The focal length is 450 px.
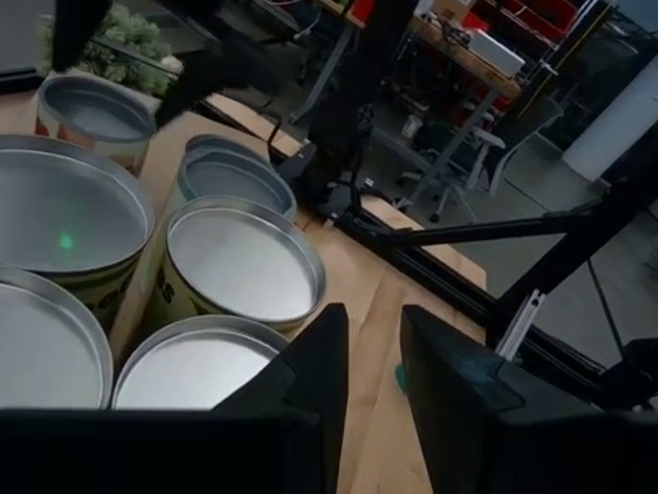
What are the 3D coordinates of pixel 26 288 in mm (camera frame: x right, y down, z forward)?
(-83, 12, 123)

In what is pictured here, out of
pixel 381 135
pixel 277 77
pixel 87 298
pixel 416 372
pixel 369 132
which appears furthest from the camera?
pixel 381 135

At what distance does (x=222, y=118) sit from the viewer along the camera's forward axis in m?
0.761

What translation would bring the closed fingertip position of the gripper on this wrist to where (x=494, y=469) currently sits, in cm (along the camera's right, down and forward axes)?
(0.9, 1.0, -5.1)

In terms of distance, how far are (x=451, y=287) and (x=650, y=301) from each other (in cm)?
408.6

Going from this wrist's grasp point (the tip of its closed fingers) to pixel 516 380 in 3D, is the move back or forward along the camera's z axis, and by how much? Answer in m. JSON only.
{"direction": "back", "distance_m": 0.042}

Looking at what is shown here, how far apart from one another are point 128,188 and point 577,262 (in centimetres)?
61.4

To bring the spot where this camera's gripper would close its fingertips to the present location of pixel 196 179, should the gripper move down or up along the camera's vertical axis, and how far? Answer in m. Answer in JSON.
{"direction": "up", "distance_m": 0.054}

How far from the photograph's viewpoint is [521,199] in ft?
12.346

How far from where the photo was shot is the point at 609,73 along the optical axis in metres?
4.319

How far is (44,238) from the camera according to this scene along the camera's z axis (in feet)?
0.464

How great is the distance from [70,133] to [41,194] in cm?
19.6

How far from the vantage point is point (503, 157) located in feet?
9.679

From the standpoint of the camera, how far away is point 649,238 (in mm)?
5050

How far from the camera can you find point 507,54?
7.651 ft

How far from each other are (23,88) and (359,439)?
1.931 ft

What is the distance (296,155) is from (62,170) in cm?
60.2

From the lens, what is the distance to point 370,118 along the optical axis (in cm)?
63.6

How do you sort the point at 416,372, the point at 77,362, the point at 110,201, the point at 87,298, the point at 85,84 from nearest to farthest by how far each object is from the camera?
the point at 416,372 → the point at 77,362 → the point at 87,298 → the point at 110,201 → the point at 85,84

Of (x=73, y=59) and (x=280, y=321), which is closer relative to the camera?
(x=280, y=321)

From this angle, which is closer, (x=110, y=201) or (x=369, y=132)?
(x=110, y=201)

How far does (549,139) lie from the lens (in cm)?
485.3

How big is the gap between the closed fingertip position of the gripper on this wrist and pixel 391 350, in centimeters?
47.4

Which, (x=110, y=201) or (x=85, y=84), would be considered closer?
(x=110, y=201)

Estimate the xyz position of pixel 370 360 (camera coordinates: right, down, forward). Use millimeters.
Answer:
(51, 136, 533)

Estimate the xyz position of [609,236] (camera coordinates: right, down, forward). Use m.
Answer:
(0.376, -0.014, 0.582)

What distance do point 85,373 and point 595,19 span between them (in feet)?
14.286
